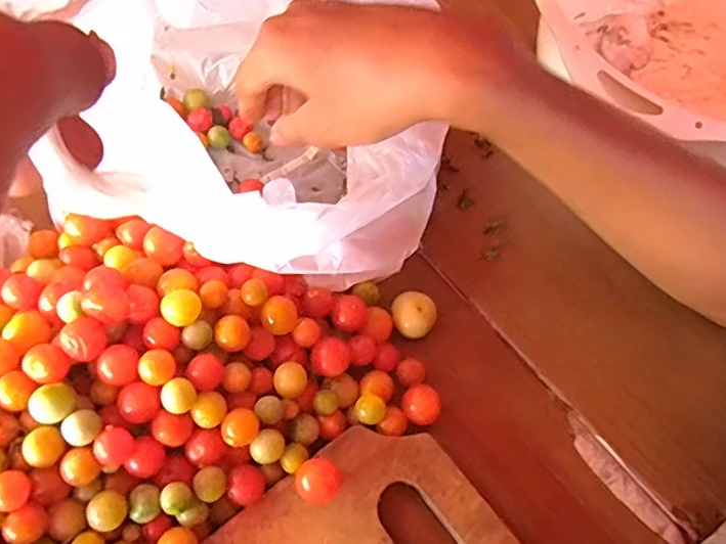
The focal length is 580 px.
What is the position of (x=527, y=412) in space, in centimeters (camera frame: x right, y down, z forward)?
(9.6, 8.2, 34.0)

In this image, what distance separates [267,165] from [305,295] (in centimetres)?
11.6

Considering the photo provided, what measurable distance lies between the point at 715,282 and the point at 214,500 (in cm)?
27.9

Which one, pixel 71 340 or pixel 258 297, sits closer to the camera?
pixel 71 340

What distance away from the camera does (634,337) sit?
0.366 m

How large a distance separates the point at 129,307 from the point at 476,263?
8.30 inches

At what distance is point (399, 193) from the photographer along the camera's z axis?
322mm

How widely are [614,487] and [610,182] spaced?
171 millimetres

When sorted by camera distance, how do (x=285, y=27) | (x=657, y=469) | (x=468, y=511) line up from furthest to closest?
(x=657, y=469), (x=468, y=511), (x=285, y=27)

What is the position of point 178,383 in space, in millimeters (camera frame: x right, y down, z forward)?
(-86, 53, 274)

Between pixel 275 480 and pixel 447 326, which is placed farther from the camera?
pixel 447 326

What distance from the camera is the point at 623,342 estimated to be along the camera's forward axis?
14.30 inches

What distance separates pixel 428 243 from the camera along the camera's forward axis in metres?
0.383

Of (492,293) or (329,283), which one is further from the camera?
(492,293)

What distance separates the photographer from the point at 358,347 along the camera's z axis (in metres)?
0.325

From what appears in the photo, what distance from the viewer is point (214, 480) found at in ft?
0.928

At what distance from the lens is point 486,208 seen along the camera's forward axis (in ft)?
1.291

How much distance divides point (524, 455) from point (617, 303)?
0.120 meters

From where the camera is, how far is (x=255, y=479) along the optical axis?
293 mm

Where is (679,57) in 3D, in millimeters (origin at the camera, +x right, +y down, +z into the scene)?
(256, -173, 473)

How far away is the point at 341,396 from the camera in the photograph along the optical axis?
32.0 centimetres

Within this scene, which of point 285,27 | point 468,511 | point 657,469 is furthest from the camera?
point 657,469
